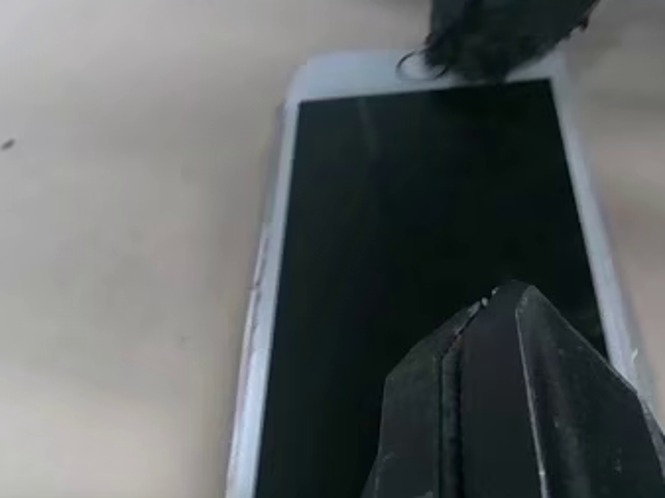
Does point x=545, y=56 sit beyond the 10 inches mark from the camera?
no

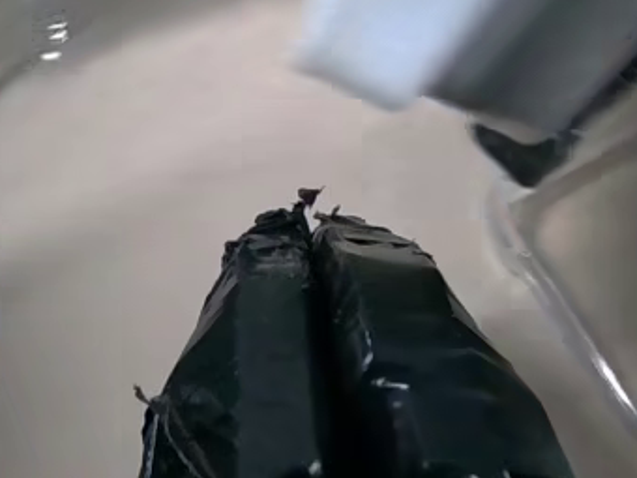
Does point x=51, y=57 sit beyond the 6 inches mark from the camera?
yes

